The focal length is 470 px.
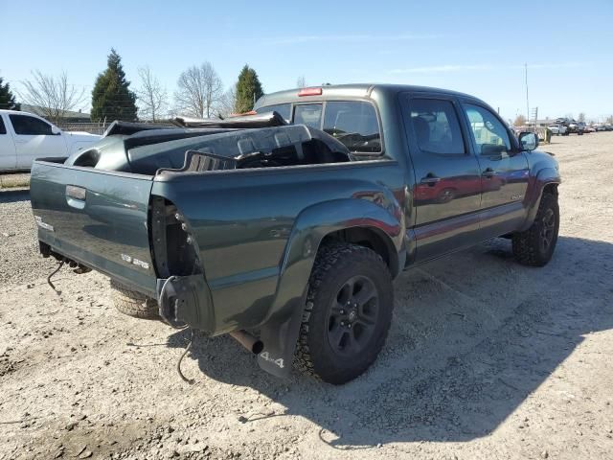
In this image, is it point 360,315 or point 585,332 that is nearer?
point 360,315

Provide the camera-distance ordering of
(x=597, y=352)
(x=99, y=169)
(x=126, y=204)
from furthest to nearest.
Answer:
(x=597, y=352), (x=99, y=169), (x=126, y=204)

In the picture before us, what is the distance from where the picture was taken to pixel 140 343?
3.57 meters

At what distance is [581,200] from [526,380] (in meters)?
7.90

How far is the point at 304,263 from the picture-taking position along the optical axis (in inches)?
105

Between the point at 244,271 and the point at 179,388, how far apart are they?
3.62 feet

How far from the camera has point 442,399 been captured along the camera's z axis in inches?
114

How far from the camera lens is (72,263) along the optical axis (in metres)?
3.32

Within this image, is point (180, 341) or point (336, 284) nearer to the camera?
point (336, 284)

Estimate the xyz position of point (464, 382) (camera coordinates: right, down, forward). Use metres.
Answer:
(1.03, 1.00, 3.08)

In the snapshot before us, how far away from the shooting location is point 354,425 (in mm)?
2662

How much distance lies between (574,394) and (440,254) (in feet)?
4.68

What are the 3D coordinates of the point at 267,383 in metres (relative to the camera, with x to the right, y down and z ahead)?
(-0.25, 1.00, 3.07)

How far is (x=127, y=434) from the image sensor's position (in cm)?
255

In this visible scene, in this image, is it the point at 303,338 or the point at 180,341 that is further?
the point at 180,341

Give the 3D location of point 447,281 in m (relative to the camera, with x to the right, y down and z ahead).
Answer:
(1.49, 0.54, 4.98)

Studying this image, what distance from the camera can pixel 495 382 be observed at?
3.08 m

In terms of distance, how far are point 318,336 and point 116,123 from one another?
2.18 m

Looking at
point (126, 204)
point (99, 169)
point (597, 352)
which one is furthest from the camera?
point (597, 352)

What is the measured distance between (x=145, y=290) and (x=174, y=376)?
92 centimetres

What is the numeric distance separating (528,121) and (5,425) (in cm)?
5507

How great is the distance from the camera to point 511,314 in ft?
13.7

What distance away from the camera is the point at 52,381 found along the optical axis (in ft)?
9.98
